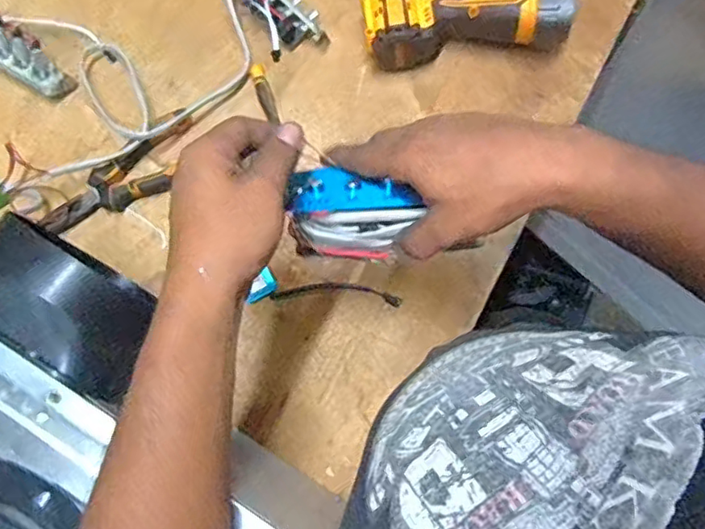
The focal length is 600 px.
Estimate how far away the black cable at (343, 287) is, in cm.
59.6
